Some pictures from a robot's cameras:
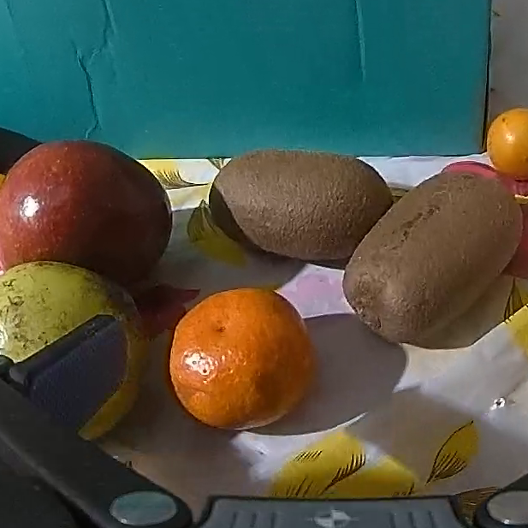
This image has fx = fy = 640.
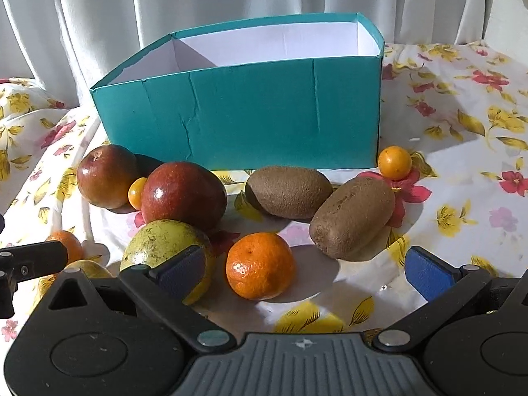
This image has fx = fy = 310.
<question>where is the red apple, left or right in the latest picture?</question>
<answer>Left</answer>
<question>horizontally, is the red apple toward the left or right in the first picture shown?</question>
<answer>Left</answer>
